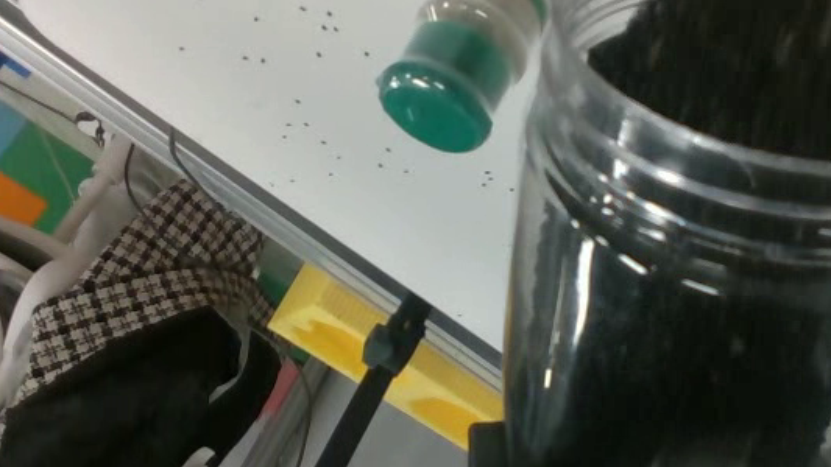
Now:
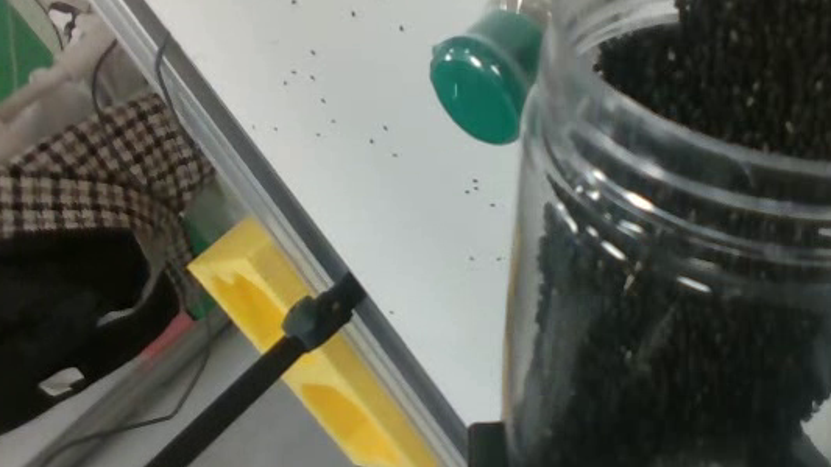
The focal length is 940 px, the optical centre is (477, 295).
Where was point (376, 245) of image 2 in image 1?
[422, 258]
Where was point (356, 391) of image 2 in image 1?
[457, 395]
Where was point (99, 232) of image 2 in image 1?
[182, 318]
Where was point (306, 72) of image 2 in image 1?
[299, 121]
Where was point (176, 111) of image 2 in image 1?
[206, 188]
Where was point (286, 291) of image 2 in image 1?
[360, 323]
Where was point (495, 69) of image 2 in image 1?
[438, 85]
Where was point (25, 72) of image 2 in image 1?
[76, 185]
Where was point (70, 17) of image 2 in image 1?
[97, 124]
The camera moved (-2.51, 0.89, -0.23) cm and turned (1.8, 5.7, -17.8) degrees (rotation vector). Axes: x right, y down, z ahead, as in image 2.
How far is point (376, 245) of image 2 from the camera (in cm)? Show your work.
Same point in image 1: (422, 258)
Lens distortion: small
Without the rotation = (422, 258) rotated by (-1.8, -5.7, 17.8) degrees = (338, 257)
Shift in x = 338 - 376 = -38 px
Pixels from centre = 338 - 477 = -139 px
Depth = (focal length * move right - pixels from centre * move ahead) / shift = (940 * (-2.51) - (-139) * (-0.23)) / (-38) = (-2359.4 - 31.97) / (-38) = -2391.37 / (-38) = 62.9 cm
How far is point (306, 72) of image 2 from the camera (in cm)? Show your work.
Same point in image 1: (299, 121)
Lens distortion: small
Without the rotation = (299, 121) rotated by (-1.8, -5.7, 17.8) degrees = (262, 86)
Shift in x = 262 - 306 = -44 px
Pixels from centre = 262 - 477 = -215 px
Depth = (focal length * move right - pixels from centre * move ahead) / shift = (940 * (-2.51) - (-215) * (-0.23)) / (-44) = (-2359.4 - 49.45) / (-44) = -2408.85 / (-44) = 54.7 cm
